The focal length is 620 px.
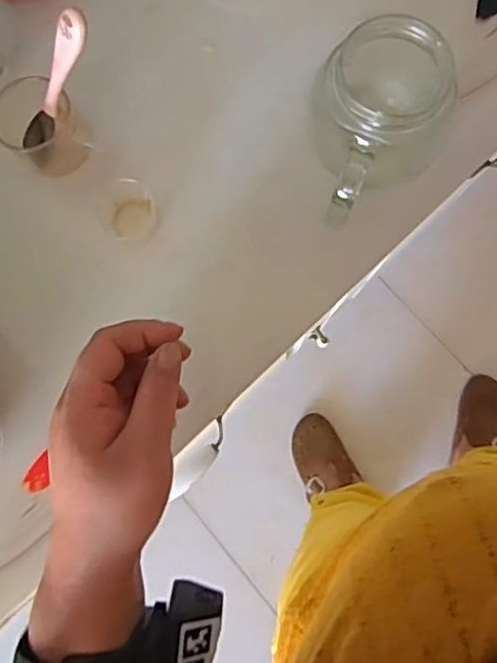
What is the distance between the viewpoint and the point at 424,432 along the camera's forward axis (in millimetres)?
1325

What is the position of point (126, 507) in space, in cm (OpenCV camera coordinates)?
(-5.9, 8.2, 33.3)

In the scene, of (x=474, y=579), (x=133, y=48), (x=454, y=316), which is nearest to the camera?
(x=474, y=579)

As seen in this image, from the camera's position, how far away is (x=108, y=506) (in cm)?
33.0

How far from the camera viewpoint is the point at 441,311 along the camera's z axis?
130.5cm

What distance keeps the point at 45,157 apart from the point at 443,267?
3.296 ft

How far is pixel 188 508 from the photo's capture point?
4.197ft

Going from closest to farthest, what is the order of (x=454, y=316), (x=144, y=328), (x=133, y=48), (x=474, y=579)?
(x=474, y=579)
(x=144, y=328)
(x=133, y=48)
(x=454, y=316)

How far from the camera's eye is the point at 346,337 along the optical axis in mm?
1330

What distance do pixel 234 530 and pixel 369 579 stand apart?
3.176ft

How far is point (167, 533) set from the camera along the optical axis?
4.088 feet

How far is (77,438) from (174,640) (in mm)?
118

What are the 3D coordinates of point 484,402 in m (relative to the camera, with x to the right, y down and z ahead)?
(0.479, 0.132, 1.271)

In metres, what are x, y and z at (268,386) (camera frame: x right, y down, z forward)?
(0.046, 0.100, 1.317)

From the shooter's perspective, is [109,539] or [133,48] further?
[133,48]

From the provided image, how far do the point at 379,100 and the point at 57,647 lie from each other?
37.7 cm

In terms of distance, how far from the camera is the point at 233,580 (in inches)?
50.57

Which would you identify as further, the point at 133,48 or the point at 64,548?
the point at 133,48

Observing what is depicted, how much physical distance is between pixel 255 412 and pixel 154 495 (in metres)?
0.98

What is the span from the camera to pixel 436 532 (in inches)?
14.13

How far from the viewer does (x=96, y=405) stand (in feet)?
1.11

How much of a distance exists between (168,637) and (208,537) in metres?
0.95
